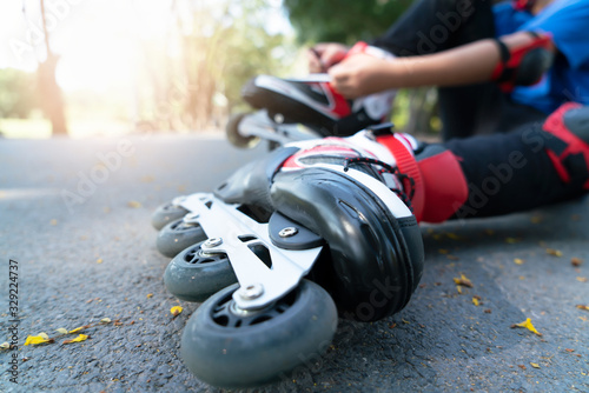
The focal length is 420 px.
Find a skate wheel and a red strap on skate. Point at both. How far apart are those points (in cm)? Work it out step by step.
Skate wheel: pixel (258, 337), depth: about 22.4 cm
Red strap on skate: pixel (406, 170), depth: about 39.0 cm
Difference in the image plane: about 16.1 cm
Depth difference = 39.0 - 22.4 = 16.6 cm
Distance = sqrt(difference in the image plane^2 + depth difference^2) = sqrt(16.1^2 + 16.6^2) = 23.1 cm
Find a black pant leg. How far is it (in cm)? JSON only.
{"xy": [510, 173], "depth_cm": 47.3}
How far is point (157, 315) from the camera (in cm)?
32.6
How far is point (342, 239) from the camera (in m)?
0.276
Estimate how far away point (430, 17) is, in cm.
68.2
